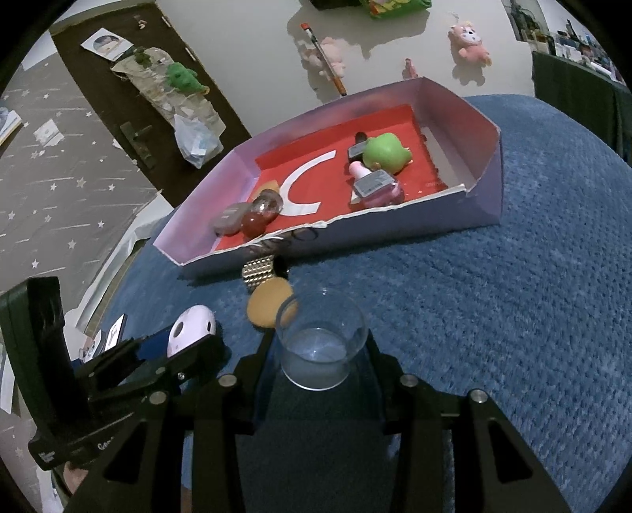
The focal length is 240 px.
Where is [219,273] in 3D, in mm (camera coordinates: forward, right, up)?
(237, -101, 1)

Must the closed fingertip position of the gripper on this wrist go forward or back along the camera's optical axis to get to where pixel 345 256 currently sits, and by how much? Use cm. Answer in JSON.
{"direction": "forward", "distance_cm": 4.7}

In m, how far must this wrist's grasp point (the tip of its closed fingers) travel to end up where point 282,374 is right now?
0.036

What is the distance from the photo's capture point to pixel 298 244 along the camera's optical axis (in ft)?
0.559

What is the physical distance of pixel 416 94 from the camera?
0.228 meters

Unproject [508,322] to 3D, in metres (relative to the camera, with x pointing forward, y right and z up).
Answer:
(0.093, 0.098, -0.025)

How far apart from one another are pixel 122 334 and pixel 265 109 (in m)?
1.426

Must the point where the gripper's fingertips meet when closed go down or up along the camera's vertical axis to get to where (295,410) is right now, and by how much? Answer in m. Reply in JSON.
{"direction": "down", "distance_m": 0.041}

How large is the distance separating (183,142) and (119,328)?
92.3cm

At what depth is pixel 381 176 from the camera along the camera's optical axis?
0.181 meters

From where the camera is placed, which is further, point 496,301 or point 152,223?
point 152,223

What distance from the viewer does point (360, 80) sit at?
0.952 meters

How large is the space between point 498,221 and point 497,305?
2.51 inches

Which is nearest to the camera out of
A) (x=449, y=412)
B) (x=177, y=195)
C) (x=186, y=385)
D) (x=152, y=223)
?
(x=449, y=412)

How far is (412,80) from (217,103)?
4.498ft

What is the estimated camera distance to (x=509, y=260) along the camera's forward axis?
11.1 cm

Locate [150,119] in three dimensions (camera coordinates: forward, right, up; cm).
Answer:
(73.0, -75.0, 69.6)

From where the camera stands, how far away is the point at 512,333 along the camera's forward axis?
0.293ft

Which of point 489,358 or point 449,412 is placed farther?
point 489,358

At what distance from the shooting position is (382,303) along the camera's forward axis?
0.455 ft

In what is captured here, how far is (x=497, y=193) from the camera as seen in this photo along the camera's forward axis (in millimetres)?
110

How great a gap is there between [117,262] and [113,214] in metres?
0.170

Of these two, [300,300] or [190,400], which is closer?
[190,400]

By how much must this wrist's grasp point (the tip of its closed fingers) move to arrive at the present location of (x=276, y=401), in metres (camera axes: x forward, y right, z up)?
(0.001, -0.025, -0.040)

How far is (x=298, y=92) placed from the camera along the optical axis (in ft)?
3.566

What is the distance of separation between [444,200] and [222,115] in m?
1.502

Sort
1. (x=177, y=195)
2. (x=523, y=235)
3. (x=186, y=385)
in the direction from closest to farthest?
(x=523, y=235)
(x=186, y=385)
(x=177, y=195)
